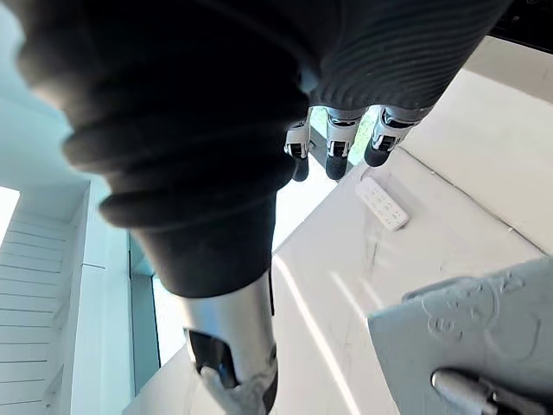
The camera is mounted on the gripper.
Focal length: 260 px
Question: Is the spot at pixel x=355, y=173 more in the foreground than the spot at pixel x=446, y=379?
Answer: no

Question: From where this photo was taken, how far away is the spot at pixel x=441, y=52?
Answer: Somewhere near 71 millimetres.

Question: Estimate the distance between the camera and the spot at pixel x=352, y=347.
Answer: I'd say 604 millimetres.

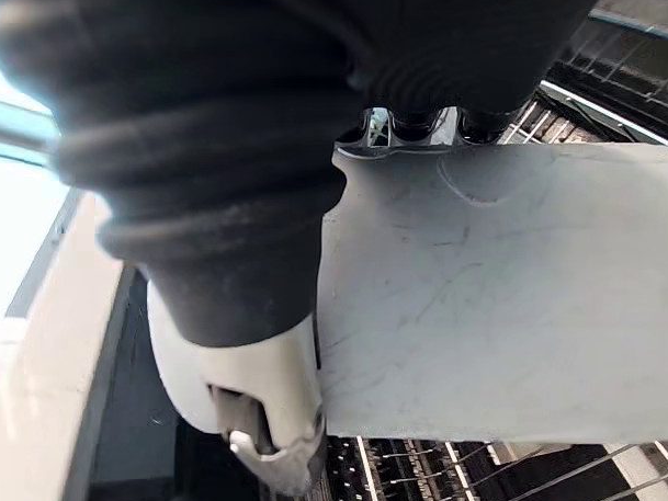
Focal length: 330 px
Question: Is the spot at pixel x=228, y=385 more in the foreground than the spot at pixel x=508, y=207?
Answer: yes

Question: From where this photo was taken, how far away is the spot at pixel x=172, y=168?
Answer: Somewhere near 50 millimetres.

Question: Estimate the distance between the camera and the spot at pixel x=649, y=211.
Answer: I'd say 92 millimetres.

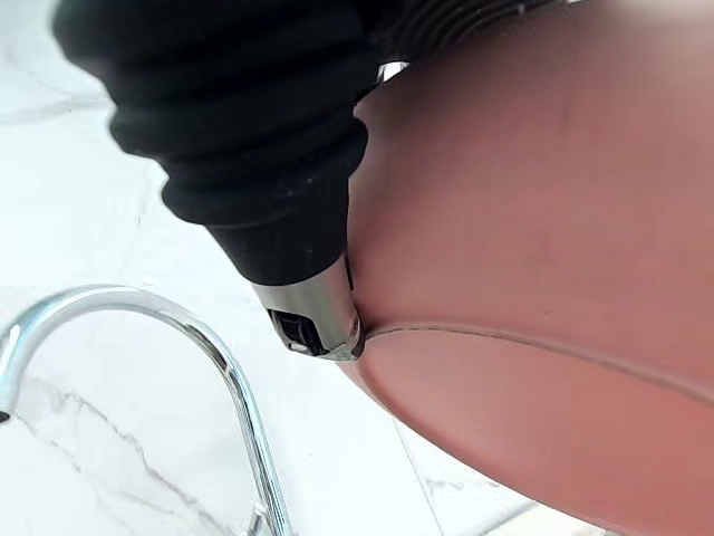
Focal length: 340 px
Question: Is the spot at pixel x=118, y=429 more in the foreground than the spot at pixel x=403, y=47?
Answer: no

Question: From where this photo was taken, how far away is the spot at pixel x=344, y=222?
Answer: Somewhere near 71 millimetres.

Question: Estimate the distance between the camera and the spot at pixel x=428, y=68.
Answer: I'd say 65 millimetres.

